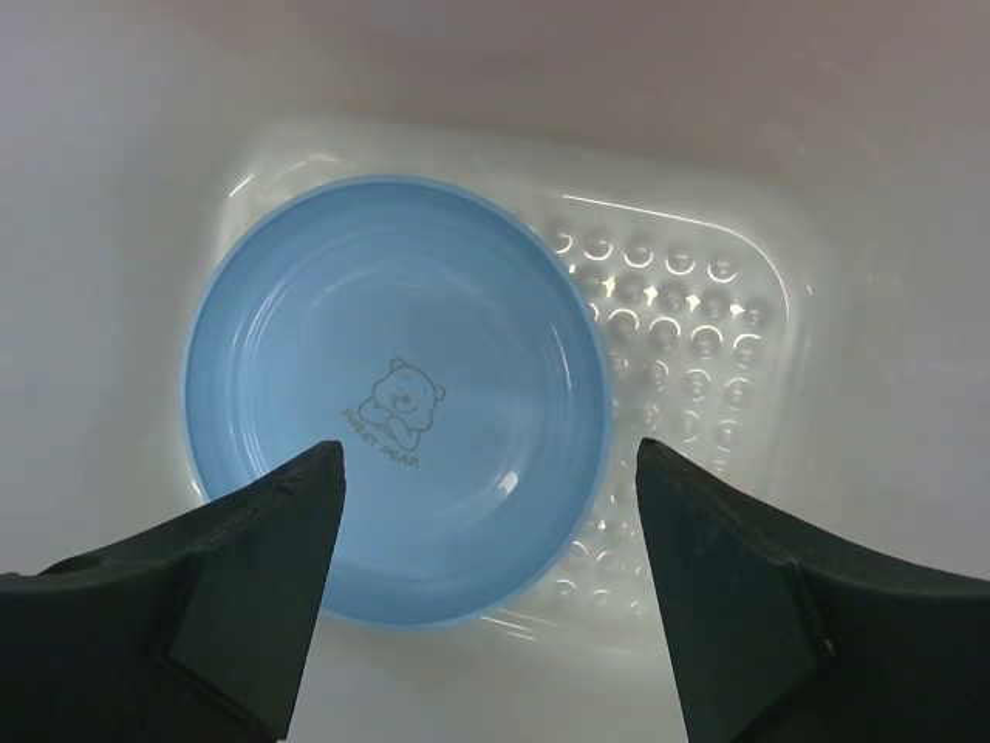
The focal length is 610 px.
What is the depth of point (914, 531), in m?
0.253
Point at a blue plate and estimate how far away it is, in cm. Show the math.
Position in the image: (390, 318)
Endpoints: (241, 242), (564, 549)
Size in the image = √((564 - 241)² + (549 - 242)²) = 446 px
True size ≈ 19.5 cm
Depth = focal length · true size / size in the image = 610 · 19.5 / 446 = 26.7 cm
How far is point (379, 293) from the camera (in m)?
0.284
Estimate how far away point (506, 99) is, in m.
0.265
